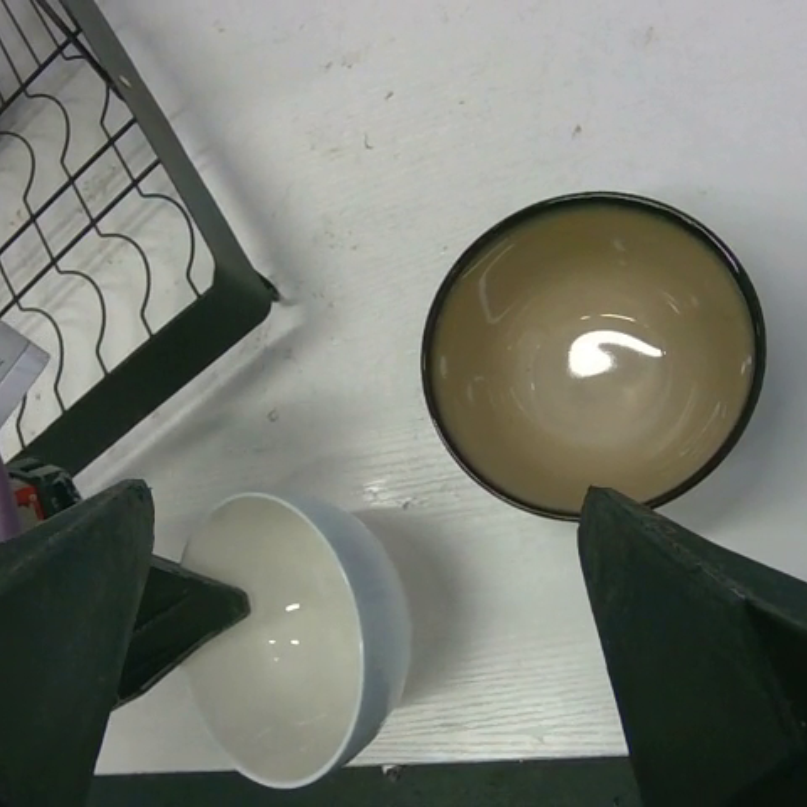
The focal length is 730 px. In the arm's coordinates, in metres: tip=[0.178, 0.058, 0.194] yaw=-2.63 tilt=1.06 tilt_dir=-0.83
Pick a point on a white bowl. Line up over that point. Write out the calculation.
White bowl: pixel (296, 676)
Spot straight below the gripper: (504, 498)
Error right in the image ≈ -0.107 m
Error up in the image ≈ -0.081 m
Image right, in the arm's axes = (cos(yaw), sin(yaw)) = (cos(-2.63), sin(-2.63)) = (-0.872, -0.490)
Image up, in the arm's axes = (-sin(yaw), cos(yaw)) = (0.490, -0.872)
Move = error right * image right + error up * image up = -0.107 * (-0.872, -0.490) + (-0.081) * (0.490, -0.872) = (0.054, 0.123) m
Target = tip + move = (0.178, 0.058) + (0.054, 0.123) = (0.232, 0.181) m
Length of the move = sqrt(0.054^2 + 0.123^2) = 0.134 m
Already lined up (within 0.02 m)? 0.134 >= 0.02, so no
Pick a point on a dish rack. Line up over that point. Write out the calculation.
Dish rack: pixel (49, 227)
Spot straight below the gripper: (504, 498)
Error right in the image ≈ -0.298 m
Error up in the image ≈ 0.171 m
Image right, in the arm's axes = (cos(yaw), sin(yaw)) = (cos(-2.63), sin(-2.63)) = (-0.872, -0.490)
Image up, in the arm's axes = (-sin(yaw), cos(yaw)) = (0.490, -0.872)
Move = error right * image right + error up * image up = -0.298 * (-0.872, -0.490) + 0.171 * (0.490, -0.872) = (0.344, -0.003) m
Target = tip + move = (0.178, 0.058) + (0.344, -0.003) = (0.522, 0.055) m
Length of the move = sqrt(0.344^2 + (-0.003)^2) = 0.344 m
Already lined up (within 0.02 m)? 0.344 >= 0.02, so no
